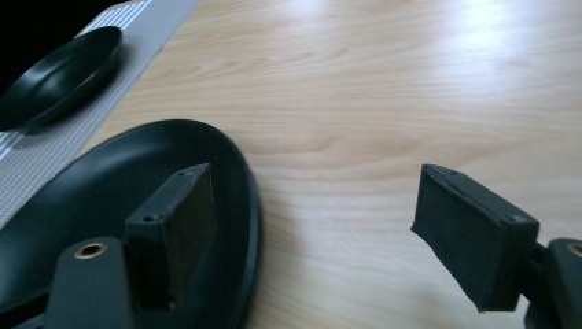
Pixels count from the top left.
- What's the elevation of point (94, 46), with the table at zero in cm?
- 1.8 cm
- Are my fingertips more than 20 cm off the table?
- no
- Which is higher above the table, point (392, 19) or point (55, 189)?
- point (55, 189)
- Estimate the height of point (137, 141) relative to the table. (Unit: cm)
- 3.1 cm
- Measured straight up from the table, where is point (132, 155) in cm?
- 2.6 cm
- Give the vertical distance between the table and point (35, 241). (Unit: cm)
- 2.8 cm
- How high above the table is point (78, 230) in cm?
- 1.8 cm
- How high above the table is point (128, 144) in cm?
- 3.2 cm
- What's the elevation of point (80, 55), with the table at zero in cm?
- 1.5 cm
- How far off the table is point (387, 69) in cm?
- 0.0 cm
